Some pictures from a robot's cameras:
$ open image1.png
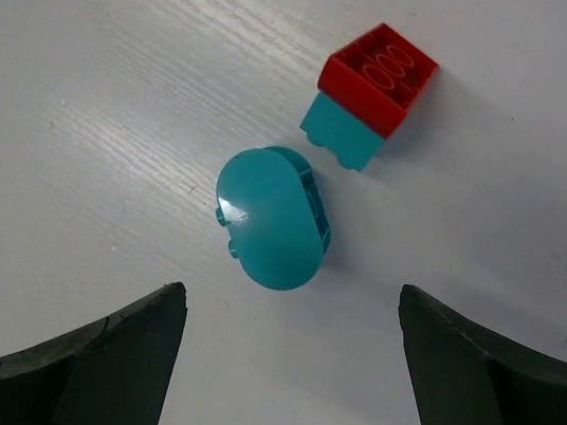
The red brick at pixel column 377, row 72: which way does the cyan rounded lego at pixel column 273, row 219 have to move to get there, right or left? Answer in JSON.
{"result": "right"}
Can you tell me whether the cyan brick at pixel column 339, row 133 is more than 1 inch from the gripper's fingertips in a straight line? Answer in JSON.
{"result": true}
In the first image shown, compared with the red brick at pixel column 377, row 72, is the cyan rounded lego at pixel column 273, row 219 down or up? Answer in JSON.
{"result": "down"}
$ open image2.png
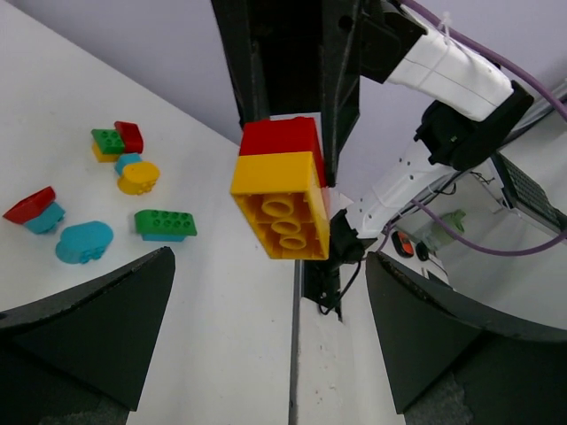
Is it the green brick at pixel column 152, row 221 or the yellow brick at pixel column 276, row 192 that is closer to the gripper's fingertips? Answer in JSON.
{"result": "yellow brick"}
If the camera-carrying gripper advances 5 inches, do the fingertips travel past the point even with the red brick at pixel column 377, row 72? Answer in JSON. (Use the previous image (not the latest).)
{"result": true}
